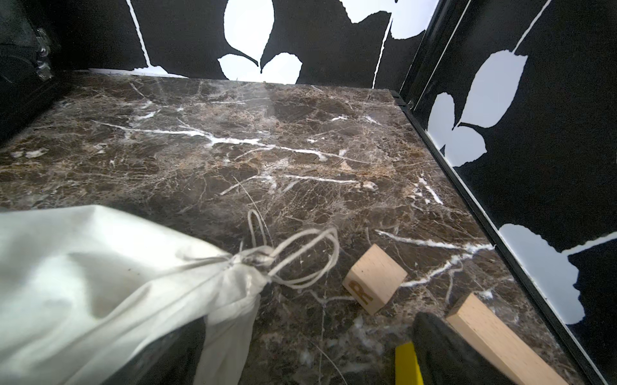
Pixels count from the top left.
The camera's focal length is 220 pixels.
> The drawstring at 262,254 sideways from the fingers: how far? I need it in centimeters. Digits only. Count right as positive.
-3.8
> Is the drawstring at 262,254 beyond where the jaws end up after a 4cm advance along their pointing direction? Reply YES or NO.
YES
